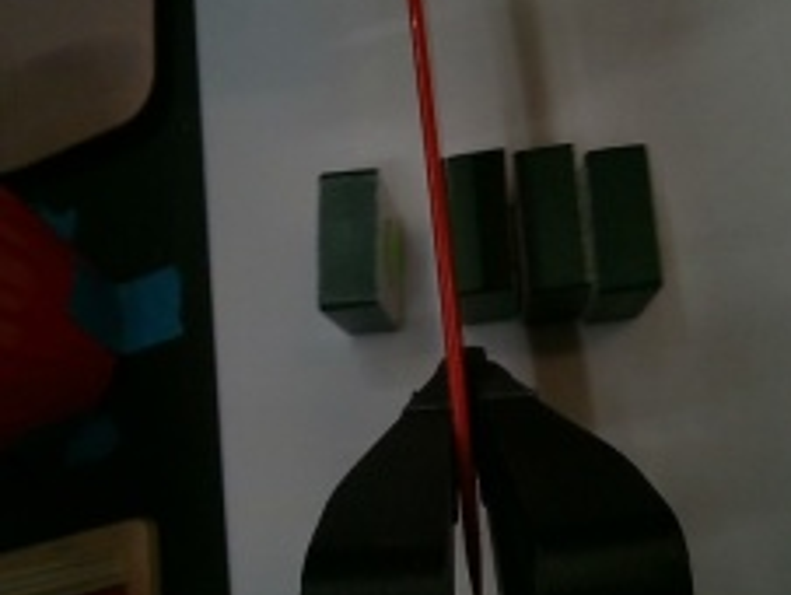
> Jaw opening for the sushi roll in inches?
0.7 inches
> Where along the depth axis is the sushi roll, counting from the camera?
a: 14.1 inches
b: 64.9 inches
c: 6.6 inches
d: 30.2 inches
c: 6.6 inches
